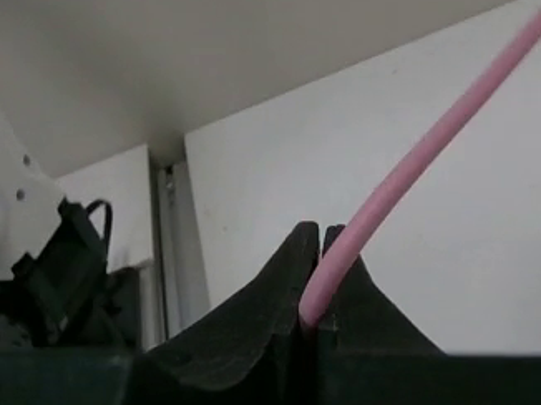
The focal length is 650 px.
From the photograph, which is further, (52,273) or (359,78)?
(359,78)

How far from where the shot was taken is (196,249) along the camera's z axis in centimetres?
59.2

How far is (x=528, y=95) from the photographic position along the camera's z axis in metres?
0.579

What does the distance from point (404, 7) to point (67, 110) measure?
0.379m

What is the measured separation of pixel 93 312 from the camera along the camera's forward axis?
1.544ft

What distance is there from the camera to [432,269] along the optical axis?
474mm

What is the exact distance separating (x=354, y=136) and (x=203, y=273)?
19.4 centimetres

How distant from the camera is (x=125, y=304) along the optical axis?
0.544m

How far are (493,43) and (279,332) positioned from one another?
651 mm

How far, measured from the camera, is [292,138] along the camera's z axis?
0.662 meters

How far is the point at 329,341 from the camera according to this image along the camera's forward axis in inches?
3.23

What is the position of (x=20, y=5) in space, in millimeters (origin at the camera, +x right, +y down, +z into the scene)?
(-235, -187, 632)

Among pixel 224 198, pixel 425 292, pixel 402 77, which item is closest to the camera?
pixel 425 292

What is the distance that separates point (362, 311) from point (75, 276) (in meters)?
0.370

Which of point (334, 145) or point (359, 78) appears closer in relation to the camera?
point (334, 145)

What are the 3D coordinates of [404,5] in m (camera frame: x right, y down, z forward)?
(0.148, -0.219, 0.700)

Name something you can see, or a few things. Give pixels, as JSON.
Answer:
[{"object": "limp cord", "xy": [515, 62]}]

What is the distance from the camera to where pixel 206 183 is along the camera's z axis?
65.8 centimetres
